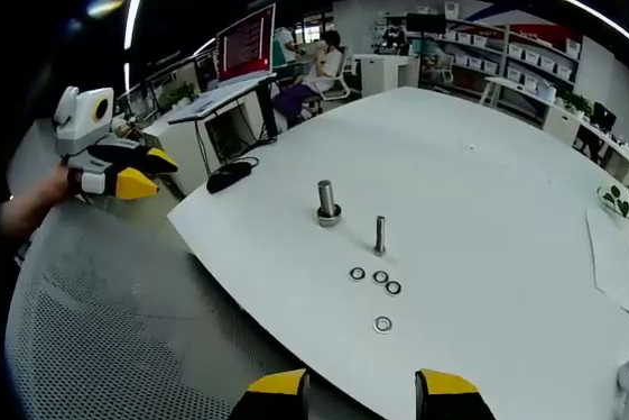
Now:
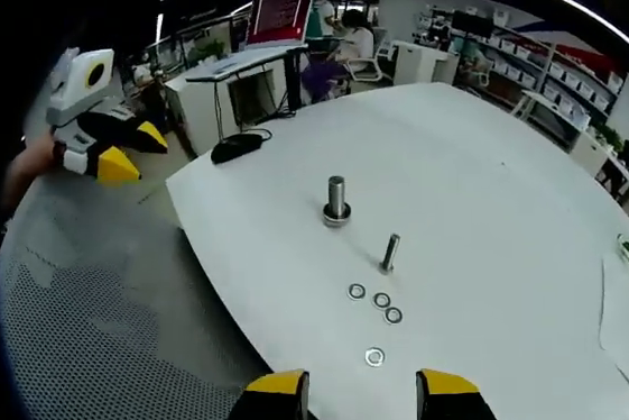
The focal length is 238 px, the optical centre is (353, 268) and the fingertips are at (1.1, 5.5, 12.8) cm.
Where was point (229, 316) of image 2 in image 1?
[247, 317]
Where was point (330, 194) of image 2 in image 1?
[321, 197]
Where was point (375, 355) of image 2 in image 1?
[382, 323]
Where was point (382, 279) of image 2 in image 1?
[378, 259]
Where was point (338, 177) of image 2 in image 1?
[325, 181]
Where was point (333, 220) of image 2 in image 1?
[326, 219]
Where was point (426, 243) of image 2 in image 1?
[412, 224]
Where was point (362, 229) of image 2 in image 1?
[353, 222]
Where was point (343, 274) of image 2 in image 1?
[342, 262]
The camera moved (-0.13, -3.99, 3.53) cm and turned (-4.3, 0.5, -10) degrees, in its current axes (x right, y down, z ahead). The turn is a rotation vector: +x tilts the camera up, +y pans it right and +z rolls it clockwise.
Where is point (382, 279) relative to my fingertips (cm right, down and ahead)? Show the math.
In image 1: (378, 259)
Lens distortion: small
With the camera's turn undone = (378, 259) rotated by (4.3, -0.5, 10) degrees = (379, 245)
Parallax in y = 245 - 279 = -34 px
Pixels from centre = 245 - 268 = -23 px
Depth = (focal length * move down - pixels from centre * move ahead) / parallax = (238 * (-3.99) - (-23) * 3.53) / (-34) = (-949.62 - (-81.19)) / (-34) = -868.43 / (-34) = 25.5 cm
Right of the camera = (x - centre x) * depth / focal length = (382 - 353) * 25.5 / 238 = 3.1 cm
Down from the camera = (y - centre y) * depth / focal length = (279 - 268) * 25.5 / 238 = 1.2 cm
Offset = (right, down, depth) - fingertips = (3.1, 1.2, 25.5) - (1.1, 5.5, 12.8) = (2.0, -4.3, 12.7) cm
Between the fingers? no
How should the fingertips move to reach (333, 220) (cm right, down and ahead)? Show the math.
In image 1: (326, 219)
Lens distortion: small
With the camera's turn undone = (326, 219) rotated by (4.3, -0.5, 10) degrees = (334, 196)
Parallax in y = 196 - 220 = -24 px
Pixels from centre = 196 - 268 = -72 px
Depth = (focal length * move down - pixels from centre * move ahead) / parallax = (238 * (-3.99) - (-72) * 3.53) / (-24) = (-949.62 - (-254.16)) / (-24) = -695.46 / (-24) = 29.0 cm
Right of the camera = (x - centre x) * depth / focal length = (333 - 353) * 29.0 / 238 = -2.4 cm
Down from the camera = (y - centre y) * depth / focal length = (220 - 268) * 29.0 / 238 = -5.8 cm
Offset = (right, down, depth) - fingertips = (-2.4, -5.8, 29.0) - (1.1, 5.5, 12.8) = (-3.5, -11.3, 16.2) cm
Between the fingers? no
